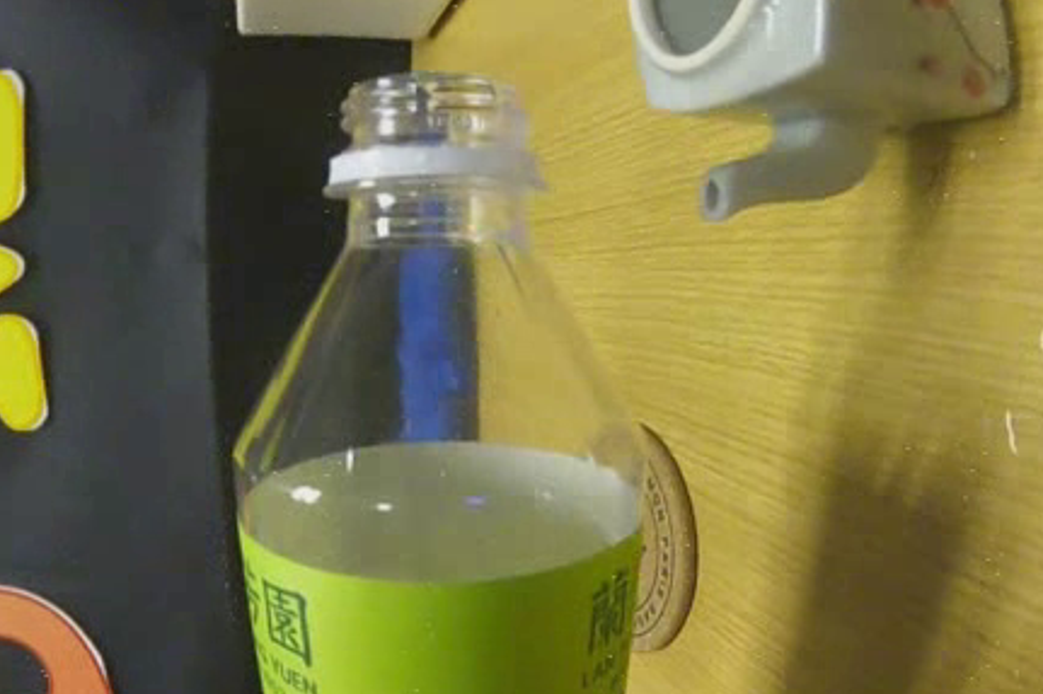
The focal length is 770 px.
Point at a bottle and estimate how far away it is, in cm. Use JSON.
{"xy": [444, 441], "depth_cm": 9.1}
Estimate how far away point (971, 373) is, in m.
0.13
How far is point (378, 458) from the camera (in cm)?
9.1
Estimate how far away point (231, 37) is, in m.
0.51
